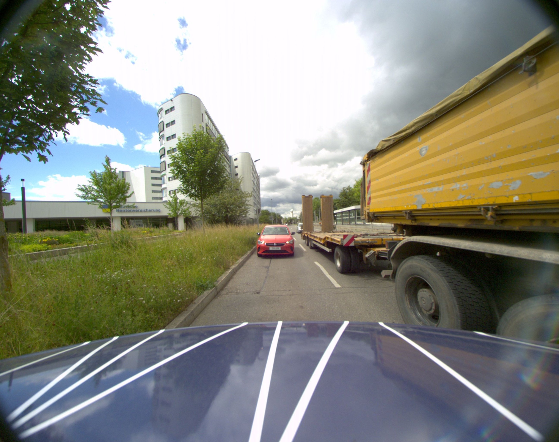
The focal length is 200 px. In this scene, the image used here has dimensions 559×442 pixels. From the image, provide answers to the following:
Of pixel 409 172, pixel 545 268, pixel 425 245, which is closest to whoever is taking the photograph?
pixel 545 268

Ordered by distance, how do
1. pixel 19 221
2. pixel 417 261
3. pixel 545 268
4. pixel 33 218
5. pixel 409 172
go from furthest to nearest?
pixel 19 221, pixel 33 218, pixel 417 261, pixel 409 172, pixel 545 268

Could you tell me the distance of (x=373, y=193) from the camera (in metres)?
3.23

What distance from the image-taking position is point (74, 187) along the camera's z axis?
14.6m

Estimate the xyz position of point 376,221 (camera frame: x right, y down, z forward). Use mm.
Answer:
(1552, -26, 3181)

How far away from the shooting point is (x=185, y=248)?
6659 mm

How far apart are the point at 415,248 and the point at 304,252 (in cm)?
782

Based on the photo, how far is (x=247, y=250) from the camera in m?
9.79

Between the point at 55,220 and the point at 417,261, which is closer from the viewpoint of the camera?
the point at 417,261

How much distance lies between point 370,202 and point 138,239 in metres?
7.83

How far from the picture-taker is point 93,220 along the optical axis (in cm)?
3840

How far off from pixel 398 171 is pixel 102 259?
7.36 metres

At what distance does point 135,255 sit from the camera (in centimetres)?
606

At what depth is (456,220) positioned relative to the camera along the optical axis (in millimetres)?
1703

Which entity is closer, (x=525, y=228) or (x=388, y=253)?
(x=525, y=228)

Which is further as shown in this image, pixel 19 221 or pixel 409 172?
pixel 19 221

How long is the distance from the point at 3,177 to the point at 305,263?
20794mm

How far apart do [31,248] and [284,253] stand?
13.2m

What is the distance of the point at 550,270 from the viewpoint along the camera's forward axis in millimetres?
1459

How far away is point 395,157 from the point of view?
100 inches

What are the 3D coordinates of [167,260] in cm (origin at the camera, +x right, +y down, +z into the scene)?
(-335, 110, 581)

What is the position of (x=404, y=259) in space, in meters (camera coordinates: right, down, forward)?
(1.72, 0.49, 2.72)

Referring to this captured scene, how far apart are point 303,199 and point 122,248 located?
10.8 metres
